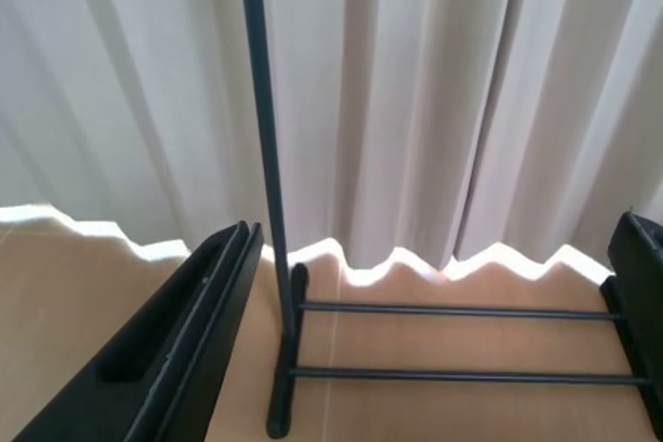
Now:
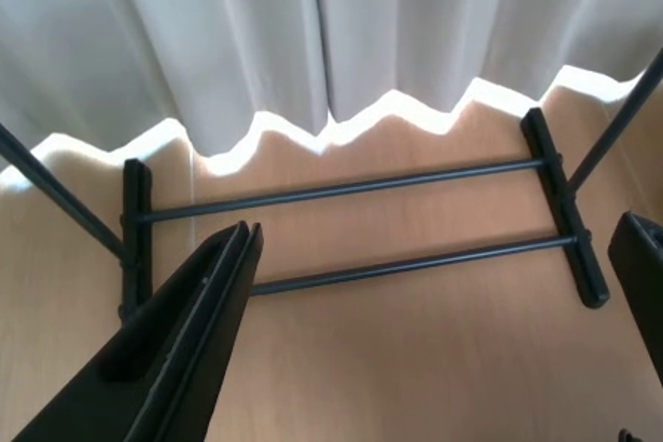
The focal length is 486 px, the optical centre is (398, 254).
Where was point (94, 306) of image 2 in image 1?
[249, 364]
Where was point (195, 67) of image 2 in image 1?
[373, 203]
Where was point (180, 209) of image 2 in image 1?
[326, 304]
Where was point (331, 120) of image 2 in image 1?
[453, 259]
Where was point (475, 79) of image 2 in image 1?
[565, 245]
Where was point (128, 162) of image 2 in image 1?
[297, 264]
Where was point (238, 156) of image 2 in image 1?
[374, 274]
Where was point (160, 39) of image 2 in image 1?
[362, 181]
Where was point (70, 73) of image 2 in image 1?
[288, 195]
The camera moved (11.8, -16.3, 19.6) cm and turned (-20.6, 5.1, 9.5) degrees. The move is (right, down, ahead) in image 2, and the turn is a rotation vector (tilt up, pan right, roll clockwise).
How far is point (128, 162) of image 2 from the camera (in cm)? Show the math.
In image 1: (297, 264)
Lens distortion: small
Corrected for the turn = (297, 264) rotated by (20.6, -5.1, -9.5) degrees = (232, 104)
Shift in x = 232 - 128 = 104 px
Pixels from centre = 232 - 398 = -166 px
Depth = (focal length * move right - pixels from centre * move ahead) / shift = (486 * 11.8 - (-166) * 19.6) / 104 = (5734.8 - (-3253.6)) / 104 = 8988.4 / 104 = 86.4 cm
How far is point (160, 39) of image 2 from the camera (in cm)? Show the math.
In image 1: (362, 181)
Lens distortion: small
Corrected for the turn = (362, 181) rotated by (20.6, -5.1, -9.5) degrees = (281, -6)
Shift in x = 281 - 160 = 121 px
Pixels from centre = 281 - 398 = -117 px
Depth = (focal length * move right - pixels from centre * move ahead) / shift = (486 * 11.8 - (-117) * 19.6) / 121 = (5734.8 - (-2293.2)) / 121 = 8028 / 121 = 66.3 cm
